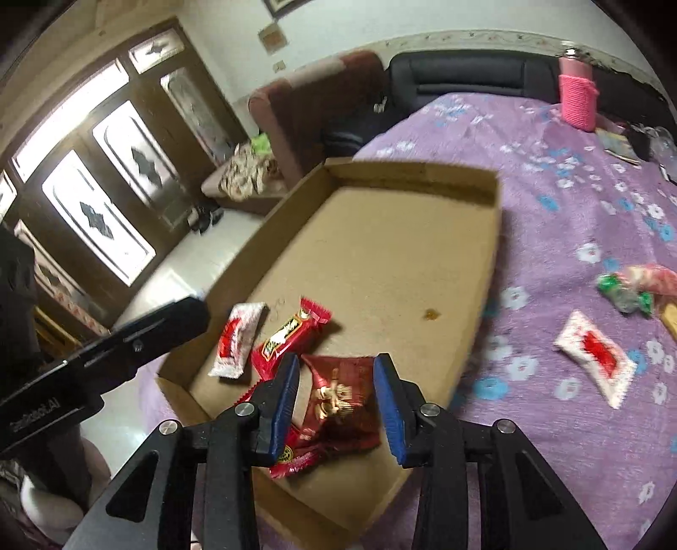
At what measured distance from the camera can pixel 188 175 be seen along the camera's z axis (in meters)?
2.412

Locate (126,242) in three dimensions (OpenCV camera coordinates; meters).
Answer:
(-2.234, -0.534, 2.086)

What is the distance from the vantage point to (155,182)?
7.007ft

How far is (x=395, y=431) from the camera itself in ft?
0.237

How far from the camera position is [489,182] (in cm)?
19.5

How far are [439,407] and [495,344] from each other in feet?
0.319

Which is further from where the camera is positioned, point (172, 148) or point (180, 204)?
point (180, 204)

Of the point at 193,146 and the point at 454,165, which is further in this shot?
the point at 193,146

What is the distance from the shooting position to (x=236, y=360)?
19.0 centimetres

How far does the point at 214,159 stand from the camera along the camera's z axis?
101.45 inches

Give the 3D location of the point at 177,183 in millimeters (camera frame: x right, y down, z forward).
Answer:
(-1768, -1219, 2341)

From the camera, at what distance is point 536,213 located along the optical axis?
0.190 m

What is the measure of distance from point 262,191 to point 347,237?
1.505m

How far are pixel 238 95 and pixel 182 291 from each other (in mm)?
2350

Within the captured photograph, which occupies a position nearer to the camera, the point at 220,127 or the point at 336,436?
the point at 336,436

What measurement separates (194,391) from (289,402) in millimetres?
173

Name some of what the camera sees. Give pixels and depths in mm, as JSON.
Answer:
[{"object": "cardboard tray", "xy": [465, 270], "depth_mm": 184}]

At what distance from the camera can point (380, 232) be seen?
0.237 m
